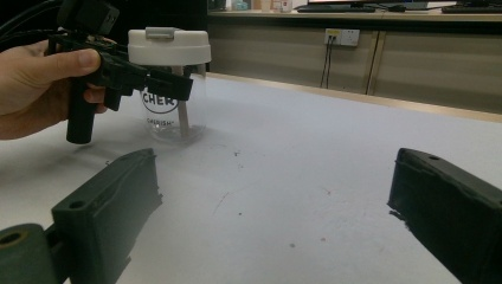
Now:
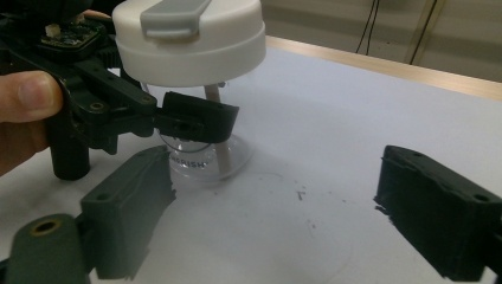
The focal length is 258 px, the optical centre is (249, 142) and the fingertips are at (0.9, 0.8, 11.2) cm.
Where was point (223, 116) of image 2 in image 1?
[184, 82]
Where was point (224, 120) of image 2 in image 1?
[184, 84]
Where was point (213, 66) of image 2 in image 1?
[179, 56]
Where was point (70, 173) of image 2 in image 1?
[79, 138]
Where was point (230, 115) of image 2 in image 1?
[188, 82]
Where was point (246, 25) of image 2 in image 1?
[198, 39]
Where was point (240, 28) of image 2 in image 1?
[195, 39]
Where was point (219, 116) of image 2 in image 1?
[182, 82]
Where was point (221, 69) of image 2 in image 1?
[184, 58]
